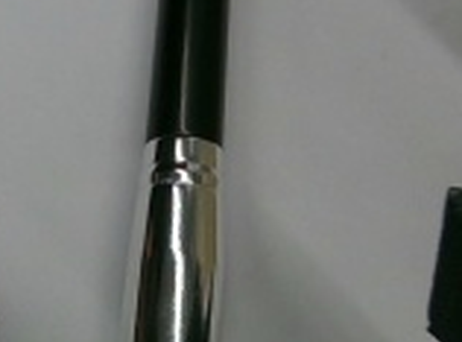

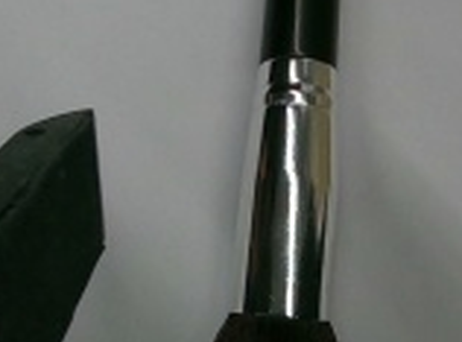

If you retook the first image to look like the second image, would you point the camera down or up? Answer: down
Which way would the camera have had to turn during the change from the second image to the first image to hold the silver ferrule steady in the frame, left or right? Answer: left
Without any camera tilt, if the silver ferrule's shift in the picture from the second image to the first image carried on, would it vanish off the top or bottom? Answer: bottom
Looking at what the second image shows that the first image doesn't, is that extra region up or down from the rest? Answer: down
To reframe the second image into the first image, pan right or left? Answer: right
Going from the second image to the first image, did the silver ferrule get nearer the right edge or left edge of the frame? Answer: left edge
